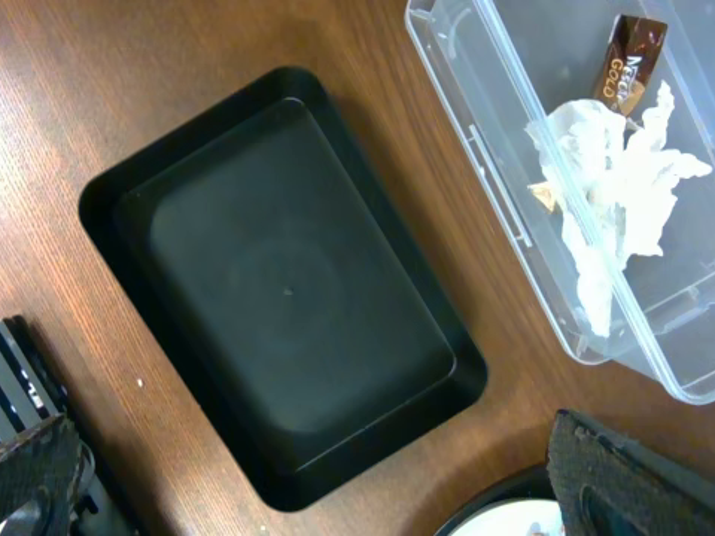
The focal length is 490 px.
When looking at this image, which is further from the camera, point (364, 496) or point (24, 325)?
point (364, 496)

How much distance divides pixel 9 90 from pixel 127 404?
0.813 ft

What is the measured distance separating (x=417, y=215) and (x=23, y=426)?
0.331 metres

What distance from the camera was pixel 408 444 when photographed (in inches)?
14.32

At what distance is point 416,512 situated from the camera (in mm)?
392

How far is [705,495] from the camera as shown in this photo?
0.065 meters

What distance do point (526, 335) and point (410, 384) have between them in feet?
0.333

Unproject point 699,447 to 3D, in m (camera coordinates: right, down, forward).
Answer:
(0.285, 0.150, 0.424)

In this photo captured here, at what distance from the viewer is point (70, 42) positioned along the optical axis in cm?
33.5

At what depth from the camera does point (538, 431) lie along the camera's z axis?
0.403m

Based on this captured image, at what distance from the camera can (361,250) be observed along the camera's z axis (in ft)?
1.222

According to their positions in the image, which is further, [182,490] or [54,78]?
[182,490]

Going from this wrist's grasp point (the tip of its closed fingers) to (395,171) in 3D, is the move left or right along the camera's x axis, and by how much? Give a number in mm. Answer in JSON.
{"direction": "right", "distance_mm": 37}

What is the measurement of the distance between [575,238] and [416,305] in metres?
0.124

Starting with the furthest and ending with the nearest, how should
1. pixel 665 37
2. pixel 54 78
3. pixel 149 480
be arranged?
pixel 665 37 → pixel 149 480 → pixel 54 78

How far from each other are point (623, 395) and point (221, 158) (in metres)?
0.374

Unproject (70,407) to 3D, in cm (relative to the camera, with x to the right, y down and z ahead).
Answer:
(-21.8, 10.6, 34.9)

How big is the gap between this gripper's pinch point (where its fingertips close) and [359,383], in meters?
0.289

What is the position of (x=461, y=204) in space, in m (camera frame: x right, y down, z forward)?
(0.080, -0.049, 0.384)

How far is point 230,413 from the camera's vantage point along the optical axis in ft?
1.194

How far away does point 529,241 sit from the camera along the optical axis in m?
0.388

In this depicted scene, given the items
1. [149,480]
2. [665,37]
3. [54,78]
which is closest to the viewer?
[54,78]

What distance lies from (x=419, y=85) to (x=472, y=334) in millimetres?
197

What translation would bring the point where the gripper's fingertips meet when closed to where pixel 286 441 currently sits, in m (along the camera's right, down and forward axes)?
(-0.047, 0.101, 0.278)

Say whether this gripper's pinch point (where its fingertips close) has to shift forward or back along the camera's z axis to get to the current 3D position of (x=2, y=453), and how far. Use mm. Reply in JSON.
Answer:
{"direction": "back", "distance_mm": 24}

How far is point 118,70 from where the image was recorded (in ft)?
1.119
